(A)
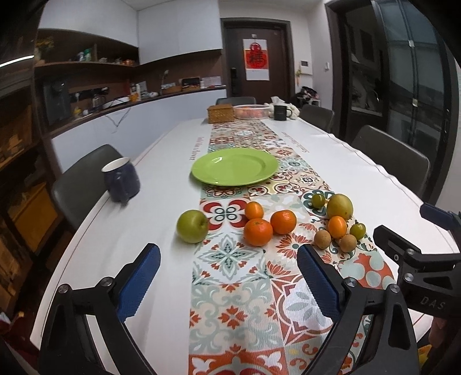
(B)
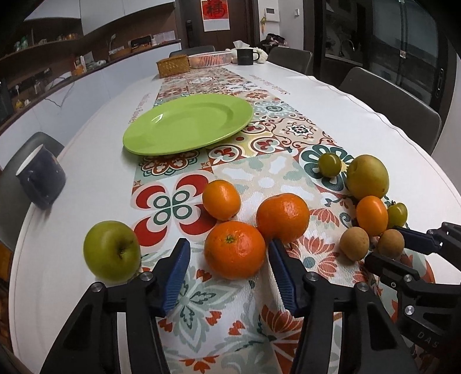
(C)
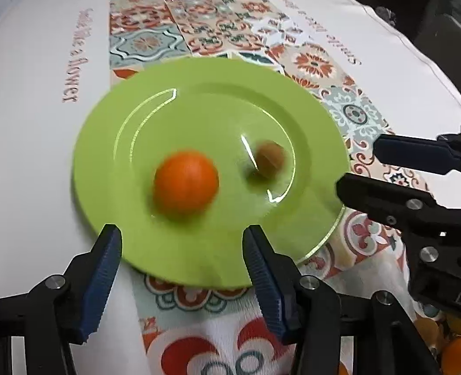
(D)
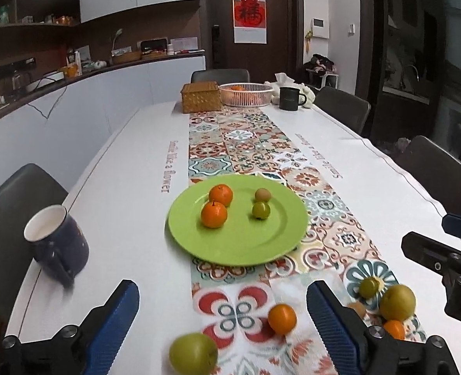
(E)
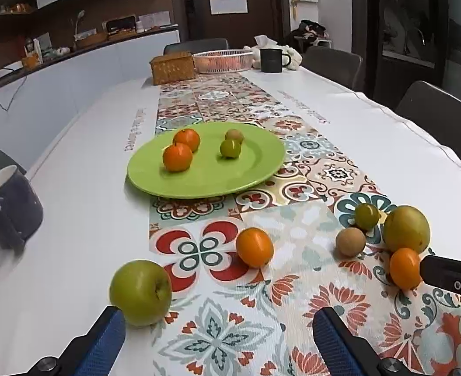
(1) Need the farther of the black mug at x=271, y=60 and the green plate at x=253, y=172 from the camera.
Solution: The black mug
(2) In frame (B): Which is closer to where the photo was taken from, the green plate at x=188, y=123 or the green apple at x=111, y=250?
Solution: The green apple
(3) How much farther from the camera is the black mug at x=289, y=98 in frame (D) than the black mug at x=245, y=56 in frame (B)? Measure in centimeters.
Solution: 20.2 centimeters
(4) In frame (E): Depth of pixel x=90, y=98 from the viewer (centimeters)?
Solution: 184.0 centimeters
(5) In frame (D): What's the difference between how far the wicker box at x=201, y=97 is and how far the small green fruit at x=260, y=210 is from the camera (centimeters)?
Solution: 55.4 centimeters
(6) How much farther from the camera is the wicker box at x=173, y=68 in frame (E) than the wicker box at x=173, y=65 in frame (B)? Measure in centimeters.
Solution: 20.2 centimeters
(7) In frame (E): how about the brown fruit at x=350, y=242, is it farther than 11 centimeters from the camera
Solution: Yes
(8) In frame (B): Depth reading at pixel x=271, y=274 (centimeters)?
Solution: 12.0 centimeters
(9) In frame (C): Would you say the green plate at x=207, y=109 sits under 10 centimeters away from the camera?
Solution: No
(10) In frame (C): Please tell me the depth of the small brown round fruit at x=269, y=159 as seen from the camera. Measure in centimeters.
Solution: 19.5 centimeters
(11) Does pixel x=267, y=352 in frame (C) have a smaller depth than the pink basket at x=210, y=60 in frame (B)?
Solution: Yes
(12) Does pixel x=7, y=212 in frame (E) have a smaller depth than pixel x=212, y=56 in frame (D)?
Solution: Yes
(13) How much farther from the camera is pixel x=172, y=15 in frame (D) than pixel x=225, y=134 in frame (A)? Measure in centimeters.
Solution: 95.0 centimeters
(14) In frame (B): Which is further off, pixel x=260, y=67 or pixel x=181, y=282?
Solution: Pixel x=260, y=67
